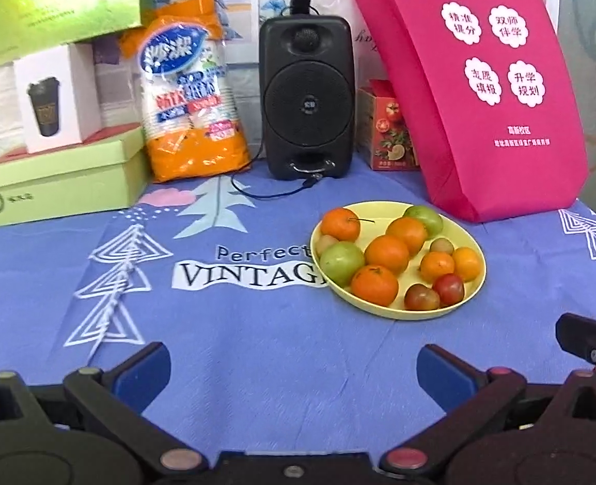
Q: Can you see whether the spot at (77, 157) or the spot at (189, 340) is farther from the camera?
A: The spot at (77, 157).
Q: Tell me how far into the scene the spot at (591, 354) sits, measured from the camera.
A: Approx. 142 mm.
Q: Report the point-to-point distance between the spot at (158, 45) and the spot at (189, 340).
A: Approx. 405 mm.
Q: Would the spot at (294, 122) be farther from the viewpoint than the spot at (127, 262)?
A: Yep.
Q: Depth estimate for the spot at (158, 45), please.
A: Approx. 462 mm.
